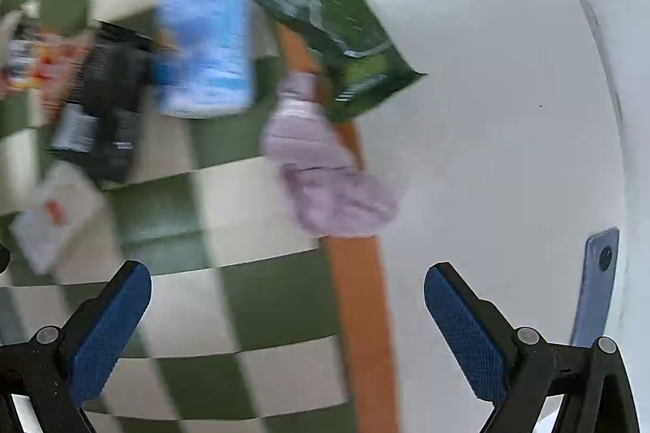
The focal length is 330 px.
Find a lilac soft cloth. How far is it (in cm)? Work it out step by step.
Pixel: (327, 176)
Opposite edges: (276, 104), (365, 238)
Size in pixels = sqrt((365 - 276)**2 + (238 - 104)**2) = 161 px
Real size ~ 11.3 cm
Distance from the camera = focal length * real size / size in pixels = 330 * 11.3 / 161 = 23.2 cm
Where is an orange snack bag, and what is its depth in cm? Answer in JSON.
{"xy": [38, 64], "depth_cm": 20.3}
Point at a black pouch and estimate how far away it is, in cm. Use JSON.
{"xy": [110, 107], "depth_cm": 23.1}
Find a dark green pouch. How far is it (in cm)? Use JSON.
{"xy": [345, 37], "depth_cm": 20.1}
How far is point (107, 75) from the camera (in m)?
0.227
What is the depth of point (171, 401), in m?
0.240
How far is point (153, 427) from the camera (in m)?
0.239
